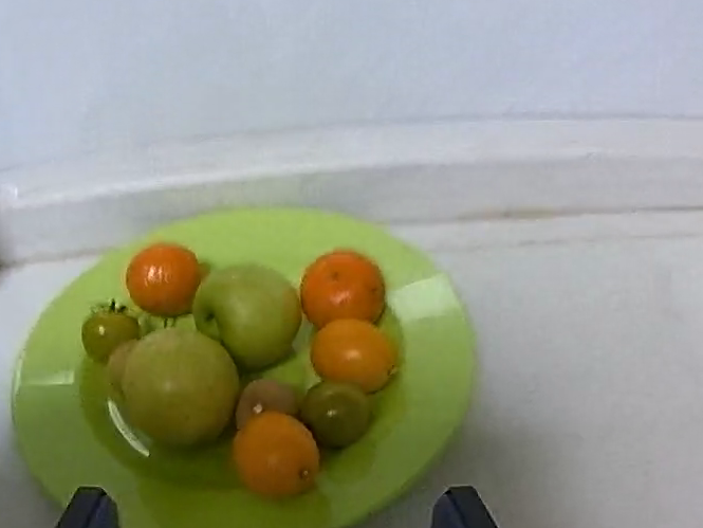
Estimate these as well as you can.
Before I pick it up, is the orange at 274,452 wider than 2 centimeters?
yes
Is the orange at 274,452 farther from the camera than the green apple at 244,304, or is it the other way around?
the green apple
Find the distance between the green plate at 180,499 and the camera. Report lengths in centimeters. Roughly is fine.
26 centimeters
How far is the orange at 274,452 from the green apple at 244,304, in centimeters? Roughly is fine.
8 centimeters
